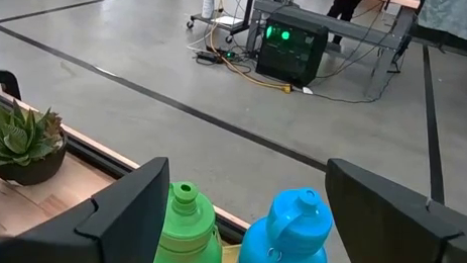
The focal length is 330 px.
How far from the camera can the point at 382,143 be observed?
236.8 cm

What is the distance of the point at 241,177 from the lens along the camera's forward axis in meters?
1.807

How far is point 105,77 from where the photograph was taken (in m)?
2.380

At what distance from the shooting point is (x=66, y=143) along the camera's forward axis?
45.8 cm

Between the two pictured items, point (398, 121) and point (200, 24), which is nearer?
point (398, 121)

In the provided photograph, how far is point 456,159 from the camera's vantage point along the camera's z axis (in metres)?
2.377

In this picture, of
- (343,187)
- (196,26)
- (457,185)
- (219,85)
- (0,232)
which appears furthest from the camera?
(196,26)

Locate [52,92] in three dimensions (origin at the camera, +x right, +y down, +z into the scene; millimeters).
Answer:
(-1204, -258, 2101)

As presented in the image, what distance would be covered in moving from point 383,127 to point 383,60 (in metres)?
0.630

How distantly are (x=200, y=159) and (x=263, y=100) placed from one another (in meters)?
0.892

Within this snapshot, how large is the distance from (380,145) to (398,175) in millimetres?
291

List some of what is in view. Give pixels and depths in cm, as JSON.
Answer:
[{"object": "green bottle", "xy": [187, 246], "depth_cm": 22.9}]

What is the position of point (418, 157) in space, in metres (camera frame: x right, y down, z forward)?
(1.258, 0.173, 2.309)

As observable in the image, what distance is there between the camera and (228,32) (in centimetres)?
351.3

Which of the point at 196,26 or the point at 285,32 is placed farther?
the point at 196,26

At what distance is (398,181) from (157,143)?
57.89 inches

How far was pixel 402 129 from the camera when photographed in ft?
8.483

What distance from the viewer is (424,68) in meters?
3.868
